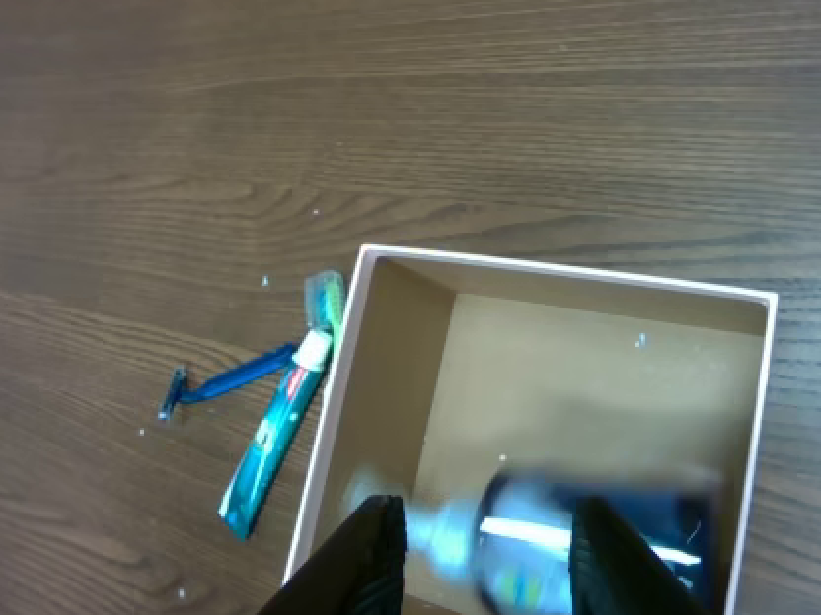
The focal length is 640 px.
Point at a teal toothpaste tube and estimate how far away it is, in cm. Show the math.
Pixel: (281, 420)
Opposite edges: (230, 527), (322, 332)
Span in the image = sqrt((322 - 230)^2 + (527 - 332)^2) = 216 px
Real span: about 14.7 cm
Depth = focal length * real span / span in the image = 640 * 14.7 / 216 = 43.6 cm
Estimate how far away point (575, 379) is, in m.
0.358
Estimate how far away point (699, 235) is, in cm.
34.8
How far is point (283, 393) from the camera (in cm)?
41.4
